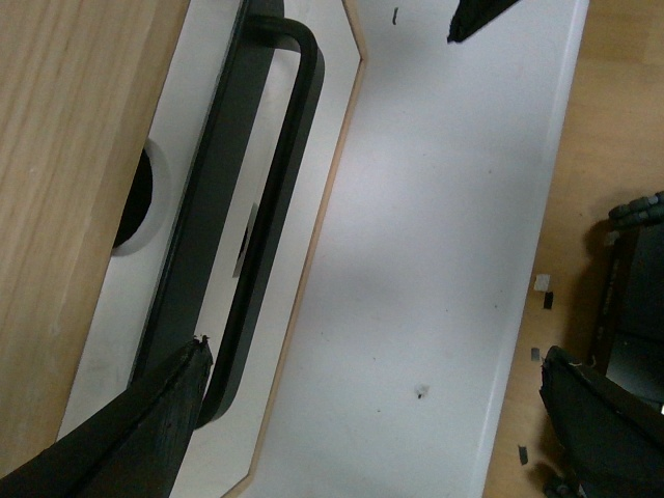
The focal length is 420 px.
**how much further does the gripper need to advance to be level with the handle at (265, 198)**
0.078 m in the pointing direction.

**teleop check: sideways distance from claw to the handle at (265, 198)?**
0.036 m to the left, approximately.

